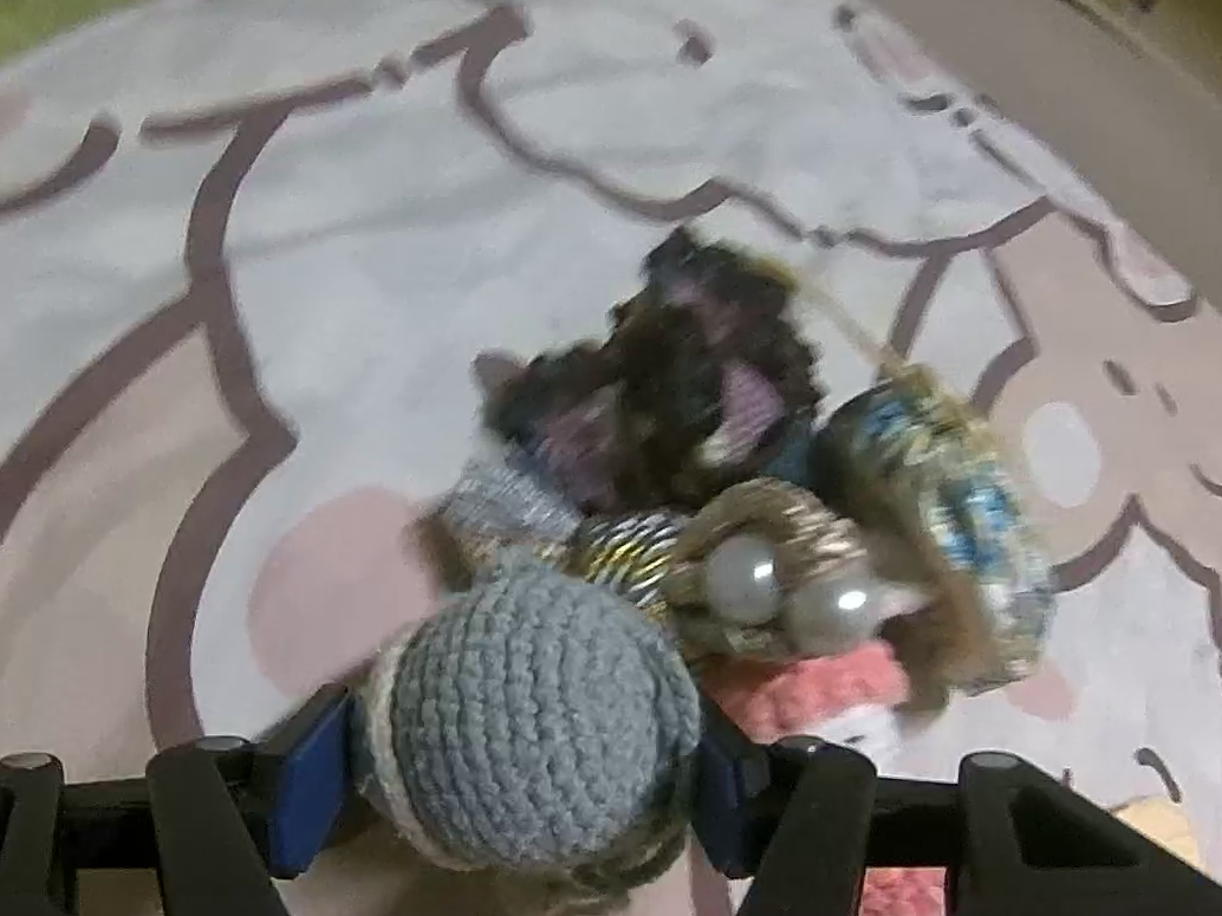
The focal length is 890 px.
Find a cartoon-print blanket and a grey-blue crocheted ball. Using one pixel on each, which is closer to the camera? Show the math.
Cartoon-print blanket: at (64, 429), depth: about 19.9 cm
Grey-blue crocheted ball: at (544, 718), depth: about 11.9 cm
Depths: 11.9 < 19.9
Answer: grey-blue crocheted ball
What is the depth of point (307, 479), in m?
0.219
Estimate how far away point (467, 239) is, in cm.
27.8
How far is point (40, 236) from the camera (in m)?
0.221
